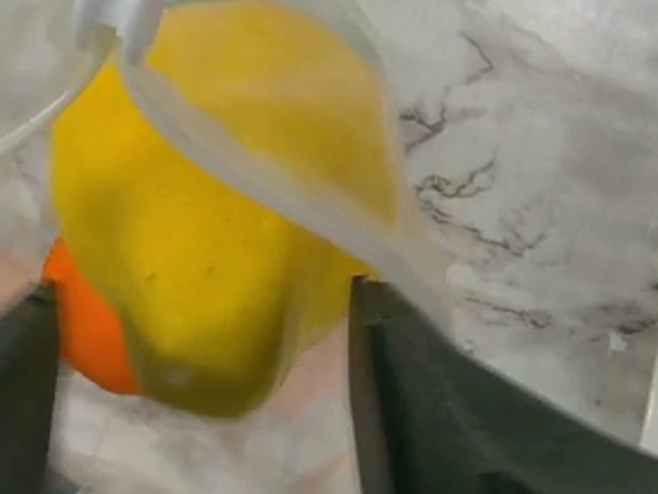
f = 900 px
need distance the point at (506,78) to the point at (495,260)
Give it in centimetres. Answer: 6.8 cm
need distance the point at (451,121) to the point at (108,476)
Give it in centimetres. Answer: 23.0 cm
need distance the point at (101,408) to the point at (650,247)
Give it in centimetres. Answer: 25.0 cm
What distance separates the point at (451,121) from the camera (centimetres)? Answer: 33.9 cm
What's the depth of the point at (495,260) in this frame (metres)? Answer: 0.340 m
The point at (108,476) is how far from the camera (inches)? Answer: 16.5 in
